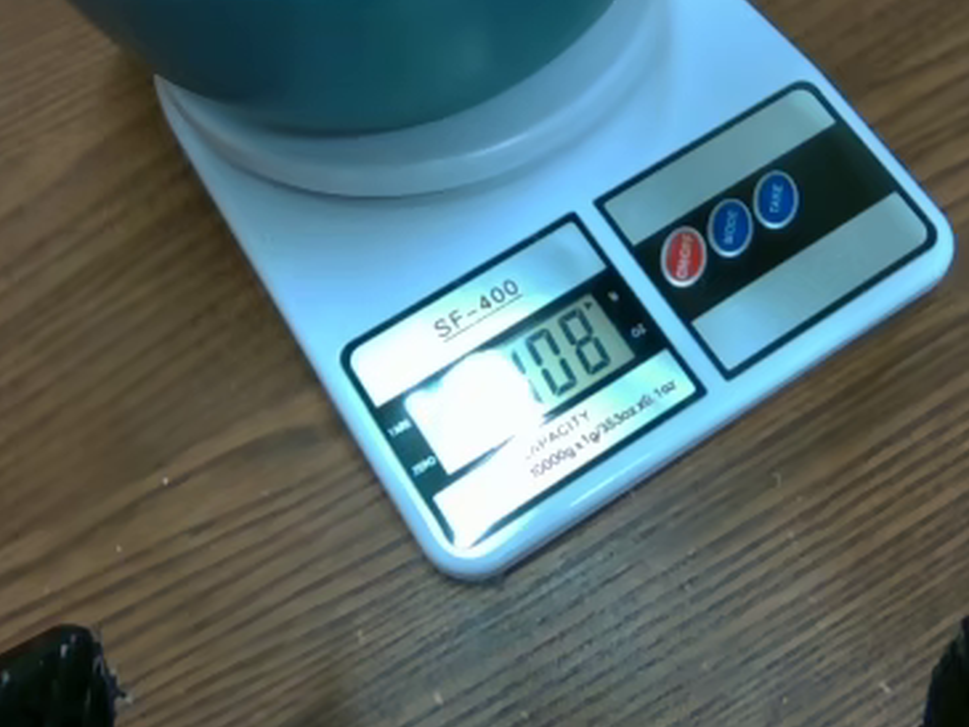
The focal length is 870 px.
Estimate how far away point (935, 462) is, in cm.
20.7
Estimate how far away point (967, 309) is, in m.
0.222
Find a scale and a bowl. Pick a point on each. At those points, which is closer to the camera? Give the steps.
Scale: pixel (572, 264), depth ≈ 21.1 cm
Bowl: pixel (372, 49), depth ≈ 15.9 cm
Depths: 15.9 < 21.1
Answer: bowl
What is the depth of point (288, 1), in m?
0.142
